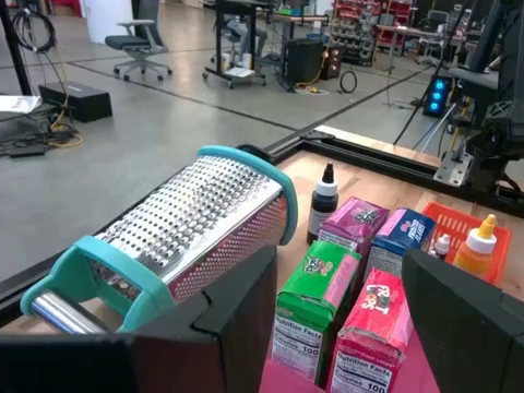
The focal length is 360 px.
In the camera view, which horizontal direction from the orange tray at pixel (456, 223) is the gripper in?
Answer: left
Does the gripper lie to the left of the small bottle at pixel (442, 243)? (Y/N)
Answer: Y.
